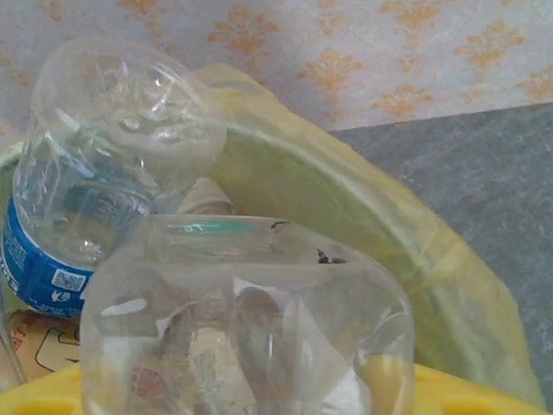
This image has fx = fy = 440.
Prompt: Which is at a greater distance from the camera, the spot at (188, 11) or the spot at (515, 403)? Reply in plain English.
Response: Farther: the spot at (188, 11)

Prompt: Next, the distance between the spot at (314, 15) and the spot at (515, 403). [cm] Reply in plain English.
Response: Best guess: 34.6 centimeters.

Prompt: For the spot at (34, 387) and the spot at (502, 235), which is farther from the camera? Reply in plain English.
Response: The spot at (502, 235) is deeper.

